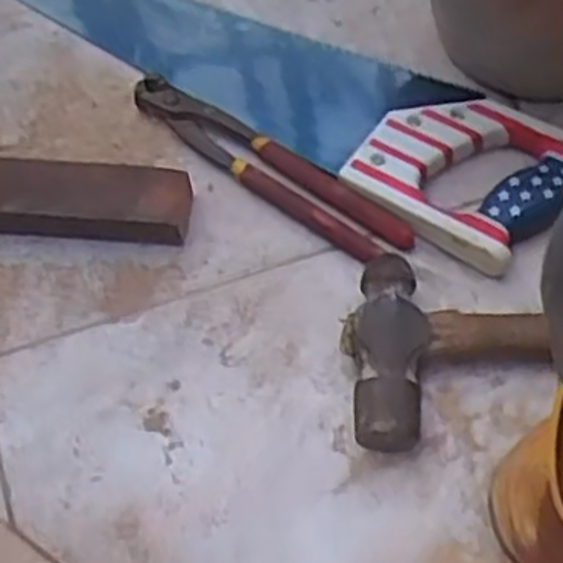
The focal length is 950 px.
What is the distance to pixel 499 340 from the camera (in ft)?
1.872

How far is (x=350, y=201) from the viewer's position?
24.63 inches

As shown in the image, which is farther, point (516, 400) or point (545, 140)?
point (545, 140)

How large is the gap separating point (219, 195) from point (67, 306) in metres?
0.124

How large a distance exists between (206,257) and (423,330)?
0.157 metres

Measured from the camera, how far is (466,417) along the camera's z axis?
569 millimetres

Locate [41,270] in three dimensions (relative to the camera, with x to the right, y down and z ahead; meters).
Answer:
(-0.155, -0.008, 0.626)

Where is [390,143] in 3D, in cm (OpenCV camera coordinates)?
(7.4, -9.4, 64.2)

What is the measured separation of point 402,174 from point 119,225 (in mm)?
188

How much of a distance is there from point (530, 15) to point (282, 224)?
0.207 metres

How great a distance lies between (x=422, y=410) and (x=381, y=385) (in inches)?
1.69

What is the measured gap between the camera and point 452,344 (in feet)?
1.857

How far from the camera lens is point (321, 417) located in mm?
572

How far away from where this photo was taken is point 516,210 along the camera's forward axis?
604 millimetres

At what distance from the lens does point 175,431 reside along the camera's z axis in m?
0.574

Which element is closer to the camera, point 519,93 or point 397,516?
point 397,516

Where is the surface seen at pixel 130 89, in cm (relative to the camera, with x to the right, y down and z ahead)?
(-10.9, -14.0, 69.3)

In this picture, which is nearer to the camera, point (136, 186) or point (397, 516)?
point (397, 516)

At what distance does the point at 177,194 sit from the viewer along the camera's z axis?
0.611 meters

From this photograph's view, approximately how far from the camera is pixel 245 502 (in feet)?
1.815

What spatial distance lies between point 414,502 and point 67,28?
0.435 metres
